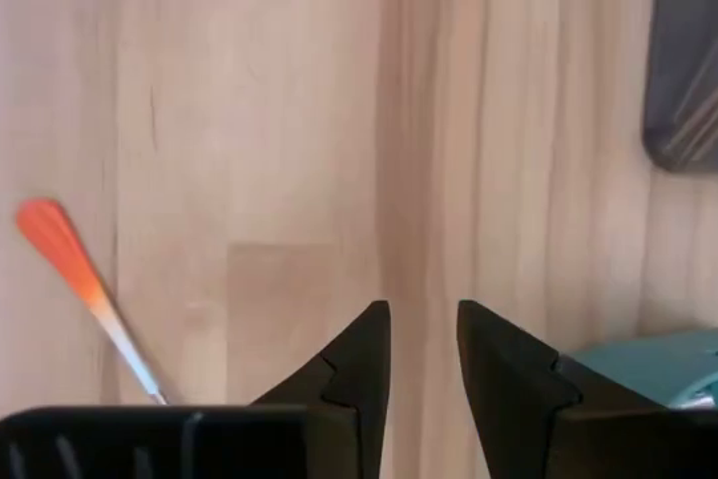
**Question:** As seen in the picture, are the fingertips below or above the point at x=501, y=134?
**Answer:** below

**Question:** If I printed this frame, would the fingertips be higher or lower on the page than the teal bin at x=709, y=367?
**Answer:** higher

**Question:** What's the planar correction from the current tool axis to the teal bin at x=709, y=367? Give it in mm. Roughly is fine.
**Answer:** 103 millimeters right; 40 millimeters down

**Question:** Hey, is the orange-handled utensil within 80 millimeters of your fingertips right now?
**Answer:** no

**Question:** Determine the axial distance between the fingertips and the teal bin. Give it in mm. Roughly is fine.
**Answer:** 31 millimeters

